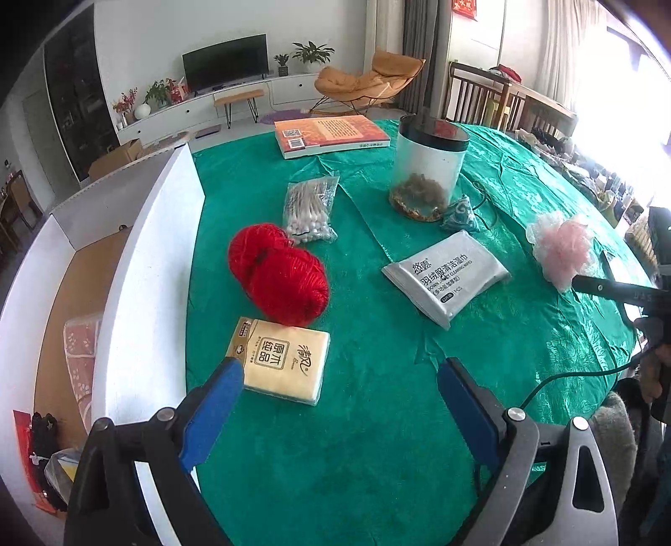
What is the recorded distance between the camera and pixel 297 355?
0.18 meters

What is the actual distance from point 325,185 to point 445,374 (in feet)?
0.89

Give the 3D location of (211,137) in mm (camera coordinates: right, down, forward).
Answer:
(-1163, -1377, 1839)

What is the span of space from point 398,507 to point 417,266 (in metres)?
0.21

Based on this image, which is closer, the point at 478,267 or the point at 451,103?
the point at 478,267

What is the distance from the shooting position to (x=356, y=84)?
1513 mm

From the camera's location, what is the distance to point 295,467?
0.15 m

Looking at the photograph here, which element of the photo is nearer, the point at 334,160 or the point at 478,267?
the point at 478,267

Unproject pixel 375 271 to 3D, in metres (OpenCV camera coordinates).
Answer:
(0.036, -0.017, 0.254)

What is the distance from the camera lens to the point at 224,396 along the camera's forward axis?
3.49 inches

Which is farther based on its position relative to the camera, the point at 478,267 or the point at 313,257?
the point at 478,267

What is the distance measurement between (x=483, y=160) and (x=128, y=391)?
63.8 centimetres

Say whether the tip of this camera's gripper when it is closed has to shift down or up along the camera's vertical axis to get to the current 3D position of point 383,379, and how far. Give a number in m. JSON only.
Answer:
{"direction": "down", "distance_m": 0.036}

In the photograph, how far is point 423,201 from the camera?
28.5 cm

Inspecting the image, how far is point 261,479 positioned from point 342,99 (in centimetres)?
210.2

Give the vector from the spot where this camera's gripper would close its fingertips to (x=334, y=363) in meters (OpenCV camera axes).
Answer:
(-0.003, 0.025, 0.068)

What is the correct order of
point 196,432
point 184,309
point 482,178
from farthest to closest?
point 482,178, point 184,309, point 196,432

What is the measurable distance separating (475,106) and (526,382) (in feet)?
7.87

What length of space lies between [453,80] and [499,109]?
0.60 metres

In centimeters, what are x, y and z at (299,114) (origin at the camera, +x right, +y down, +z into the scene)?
(-37.6, -164.8, 201.3)

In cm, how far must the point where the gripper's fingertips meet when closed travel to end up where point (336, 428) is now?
7.6

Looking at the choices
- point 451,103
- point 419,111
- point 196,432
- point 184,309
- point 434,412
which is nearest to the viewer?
point 196,432

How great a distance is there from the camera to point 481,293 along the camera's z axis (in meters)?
0.24

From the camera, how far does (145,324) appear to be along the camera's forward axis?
0.466 feet

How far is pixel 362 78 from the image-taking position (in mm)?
1531

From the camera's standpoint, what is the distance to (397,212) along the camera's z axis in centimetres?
31.2

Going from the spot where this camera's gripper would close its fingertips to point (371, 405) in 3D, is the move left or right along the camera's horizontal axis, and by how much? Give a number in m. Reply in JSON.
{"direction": "right", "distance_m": 0.024}
